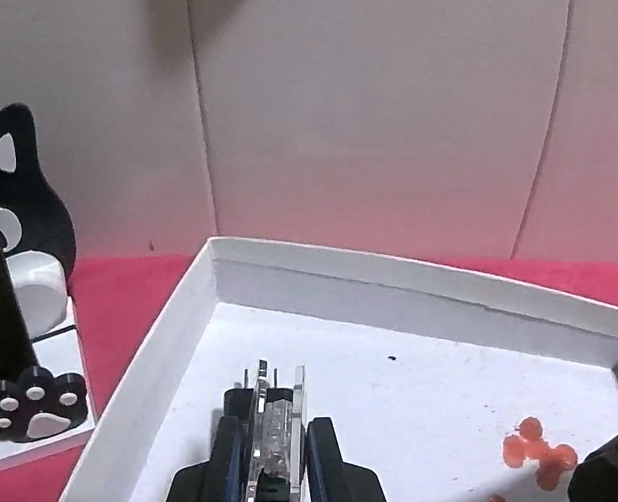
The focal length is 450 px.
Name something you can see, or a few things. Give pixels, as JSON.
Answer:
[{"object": "clear clip", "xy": [278, 447]}]

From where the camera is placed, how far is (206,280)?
0.217 meters

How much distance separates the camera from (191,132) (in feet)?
0.741

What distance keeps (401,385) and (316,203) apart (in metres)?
0.113

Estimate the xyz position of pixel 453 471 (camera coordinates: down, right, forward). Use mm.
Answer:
(90, 63, 165)

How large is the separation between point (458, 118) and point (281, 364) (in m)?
0.161

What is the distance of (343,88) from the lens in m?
0.218

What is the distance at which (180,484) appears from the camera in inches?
3.31

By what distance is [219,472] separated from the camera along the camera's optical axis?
0.285 ft

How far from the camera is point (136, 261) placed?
0.870 ft

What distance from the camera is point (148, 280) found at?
0.253 metres

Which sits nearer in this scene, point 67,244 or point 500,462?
point 500,462

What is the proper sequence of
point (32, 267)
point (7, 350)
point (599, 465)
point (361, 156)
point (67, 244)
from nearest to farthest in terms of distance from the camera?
point (599, 465), point (7, 350), point (32, 267), point (67, 244), point (361, 156)

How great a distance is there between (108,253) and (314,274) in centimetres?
13.9

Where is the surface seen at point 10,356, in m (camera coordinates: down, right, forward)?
(0.039, -0.124, 0.153)

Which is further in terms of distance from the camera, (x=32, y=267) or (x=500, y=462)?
(x=32, y=267)

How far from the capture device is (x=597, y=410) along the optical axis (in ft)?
0.619

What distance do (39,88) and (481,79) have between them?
0.763ft
